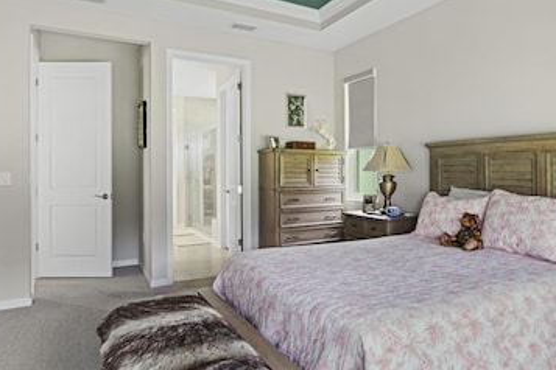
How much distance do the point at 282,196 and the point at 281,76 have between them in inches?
63.3

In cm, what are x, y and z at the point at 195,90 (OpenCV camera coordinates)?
(-147, -178, 787)

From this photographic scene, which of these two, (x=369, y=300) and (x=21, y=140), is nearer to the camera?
(x=369, y=300)

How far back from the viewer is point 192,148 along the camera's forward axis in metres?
8.95

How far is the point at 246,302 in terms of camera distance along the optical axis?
226cm

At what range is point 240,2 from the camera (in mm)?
4282

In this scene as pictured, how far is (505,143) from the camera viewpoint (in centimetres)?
302

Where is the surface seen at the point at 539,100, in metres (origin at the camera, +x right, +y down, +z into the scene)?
(2.02, -0.66, 2.86)

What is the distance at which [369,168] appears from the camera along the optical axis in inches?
162

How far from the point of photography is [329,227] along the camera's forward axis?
4798 millimetres

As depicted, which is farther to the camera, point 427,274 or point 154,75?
point 154,75

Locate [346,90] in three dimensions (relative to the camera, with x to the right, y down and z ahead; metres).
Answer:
(0.93, -1.24, 5.22)

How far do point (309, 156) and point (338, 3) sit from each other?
1.69m

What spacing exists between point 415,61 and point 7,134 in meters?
3.98

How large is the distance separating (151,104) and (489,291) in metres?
3.91

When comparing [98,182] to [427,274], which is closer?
[427,274]

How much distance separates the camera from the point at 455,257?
240 cm

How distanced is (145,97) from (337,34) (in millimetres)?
2323

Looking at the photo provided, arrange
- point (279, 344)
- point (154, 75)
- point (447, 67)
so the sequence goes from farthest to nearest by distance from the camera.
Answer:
point (154, 75)
point (447, 67)
point (279, 344)

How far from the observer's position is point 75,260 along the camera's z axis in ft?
17.2

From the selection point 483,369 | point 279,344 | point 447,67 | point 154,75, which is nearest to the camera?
point 483,369

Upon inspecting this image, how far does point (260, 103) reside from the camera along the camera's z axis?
507cm

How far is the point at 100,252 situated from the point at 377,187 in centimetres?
340
